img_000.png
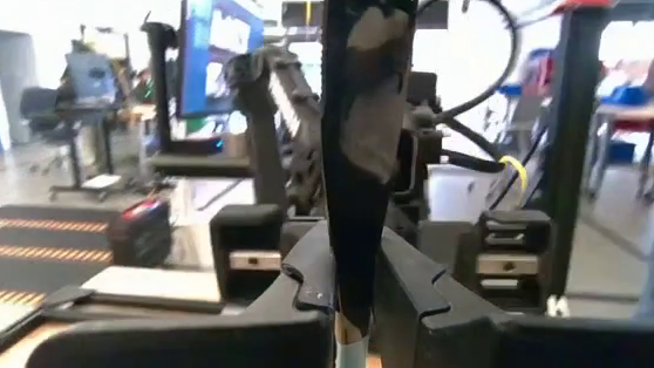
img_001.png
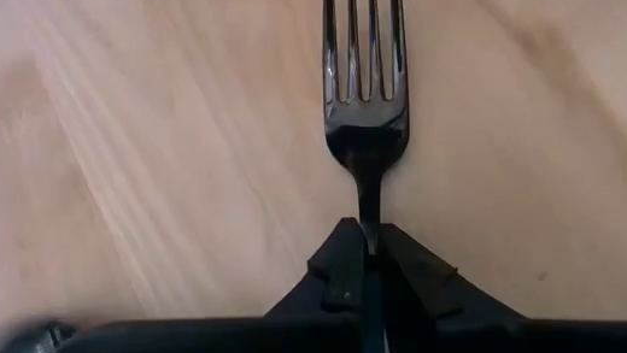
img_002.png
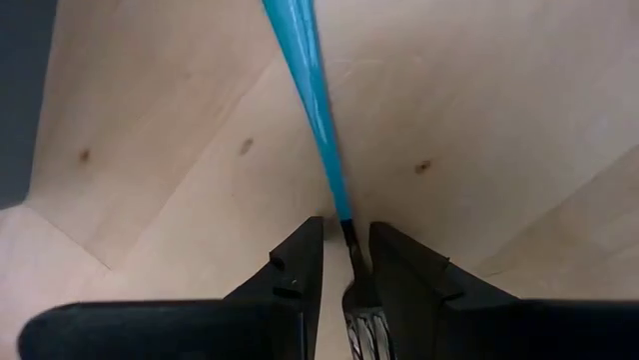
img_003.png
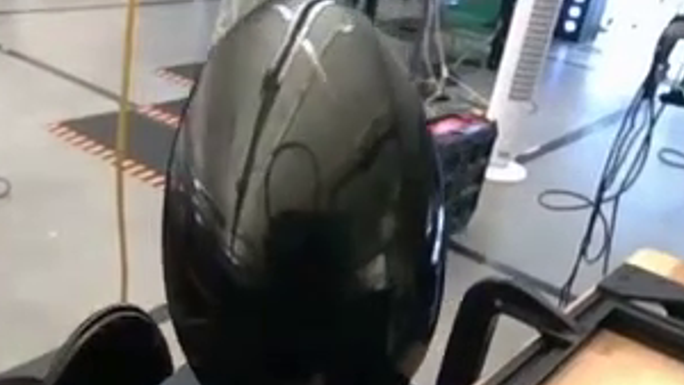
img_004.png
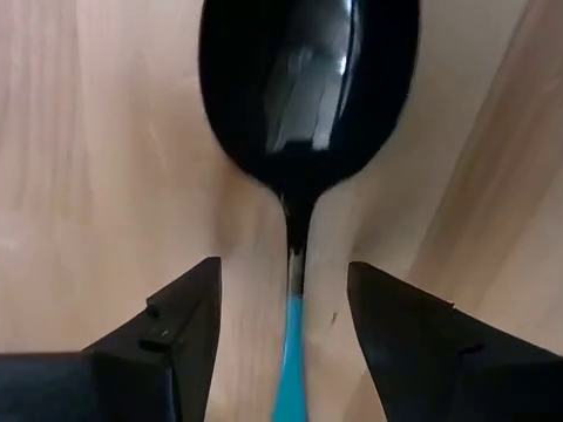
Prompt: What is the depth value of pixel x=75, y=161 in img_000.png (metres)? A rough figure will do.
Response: about 3.7 m

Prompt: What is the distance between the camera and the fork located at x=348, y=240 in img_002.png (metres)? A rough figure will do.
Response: about 0.1 m

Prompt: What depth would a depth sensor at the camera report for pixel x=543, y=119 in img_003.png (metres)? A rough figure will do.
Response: about 4.1 m

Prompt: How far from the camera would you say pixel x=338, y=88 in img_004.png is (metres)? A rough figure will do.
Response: about 0.1 m

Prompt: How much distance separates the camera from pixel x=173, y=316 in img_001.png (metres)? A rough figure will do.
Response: about 0.1 m

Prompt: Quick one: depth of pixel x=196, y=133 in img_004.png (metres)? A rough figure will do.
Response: about 0.1 m

